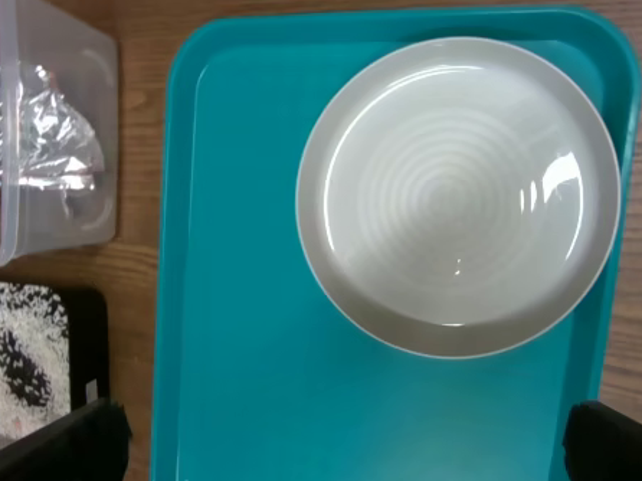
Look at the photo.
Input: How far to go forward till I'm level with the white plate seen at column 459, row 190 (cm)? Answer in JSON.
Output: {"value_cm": 20.6}
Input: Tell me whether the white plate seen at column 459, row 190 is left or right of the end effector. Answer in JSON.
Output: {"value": "right"}
